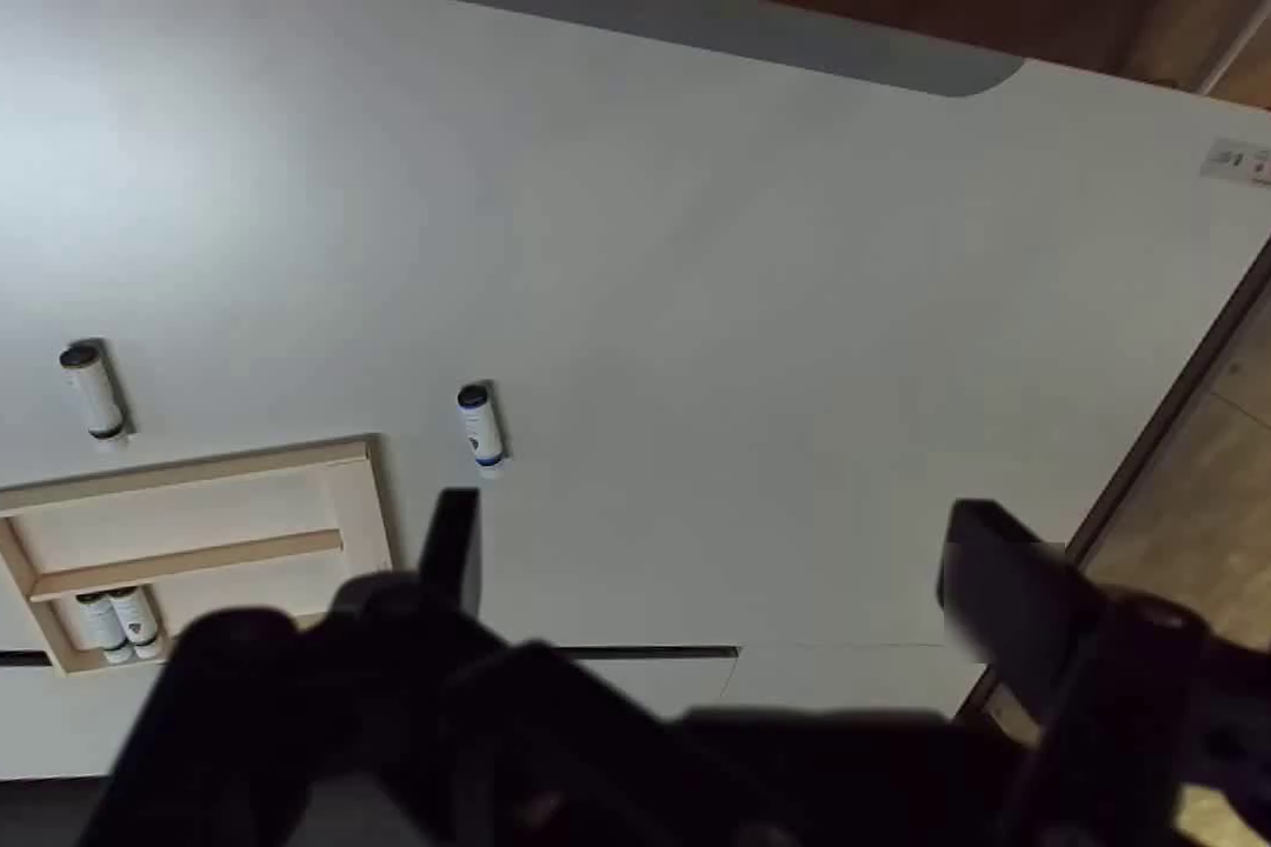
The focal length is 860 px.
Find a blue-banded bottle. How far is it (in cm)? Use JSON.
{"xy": [480, 426], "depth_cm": 68.1}
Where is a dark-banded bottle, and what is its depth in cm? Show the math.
Location: (93, 392)
Edges: (74, 344), (116, 447)
Span in the image = √((116 - 74)² + (447 - 344)²) = 111 px
Real span ≈ 8.1 cm
Depth = focal length × real span / span in the image = 860 × 8.1 / 111 = 62.8 cm
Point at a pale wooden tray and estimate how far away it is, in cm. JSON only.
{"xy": [174, 474], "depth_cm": 66.3}
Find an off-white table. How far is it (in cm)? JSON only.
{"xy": [739, 295], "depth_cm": 68.6}
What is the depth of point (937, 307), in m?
0.735
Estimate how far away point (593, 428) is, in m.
0.729
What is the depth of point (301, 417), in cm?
66.4
